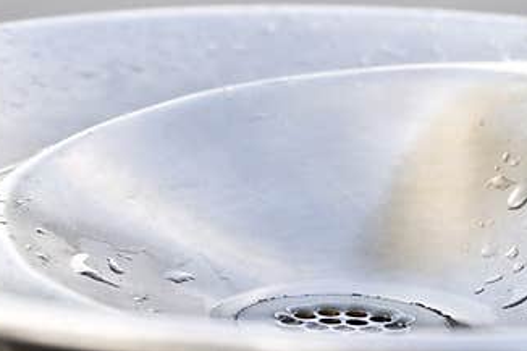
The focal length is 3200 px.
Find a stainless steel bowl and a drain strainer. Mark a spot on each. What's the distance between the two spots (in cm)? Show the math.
Stainless steel bowl: at (345, 211), depth ≈ 87.9 cm
Drain strainer: at (341, 314), depth ≈ 83.0 cm
Gap in the image plane ≈ 2.7 cm
Depth gap = 87.9 − 83.0 = 4.9 cm
Straight-line distance = √(gap in the image plane² + depth gap²) = √(2.7² + 4.9²) = 5.6 cm
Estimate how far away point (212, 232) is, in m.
0.864
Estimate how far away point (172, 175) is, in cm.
87.0
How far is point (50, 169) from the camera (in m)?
0.843
